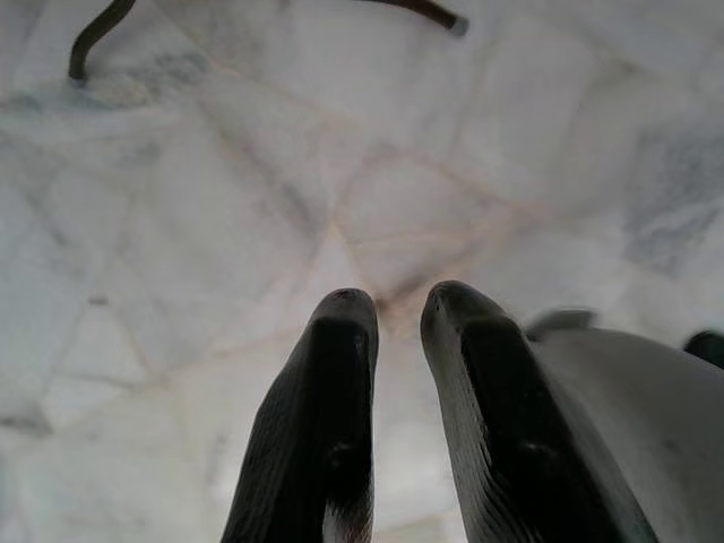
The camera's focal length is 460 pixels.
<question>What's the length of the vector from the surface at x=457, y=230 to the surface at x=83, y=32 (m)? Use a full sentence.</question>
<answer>Measured in 3D, the distance from the surface at x=457, y=230 to the surface at x=83, y=32 is 0.665 meters.</answer>
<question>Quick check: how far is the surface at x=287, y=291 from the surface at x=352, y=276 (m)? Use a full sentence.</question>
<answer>The surface at x=352, y=276 lies at a distance from the surface at x=287, y=291 of about 0.104 meters.</answer>
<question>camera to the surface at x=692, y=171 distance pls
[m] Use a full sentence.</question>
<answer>The camera depth at the surface at x=692, y=171 is 0.639 meters.</answer>
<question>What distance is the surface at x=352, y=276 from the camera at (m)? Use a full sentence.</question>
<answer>The camera depth at the surface at x=352, y=276 is 0.698 meters.</answer>
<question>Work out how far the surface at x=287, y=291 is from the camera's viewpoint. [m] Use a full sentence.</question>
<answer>In this image, the depth of the surface at x=287, y=291 is roughly 0.714 meters.</answer>
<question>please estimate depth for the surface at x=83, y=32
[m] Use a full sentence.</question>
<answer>The z-distance from the camera to the surface at x=83, y=32 is 0.724 meters.</answer>
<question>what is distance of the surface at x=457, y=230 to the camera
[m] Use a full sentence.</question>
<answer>The z-distance from the camera to the surface at x=457, y=230 is 0.676 meters.</answer>
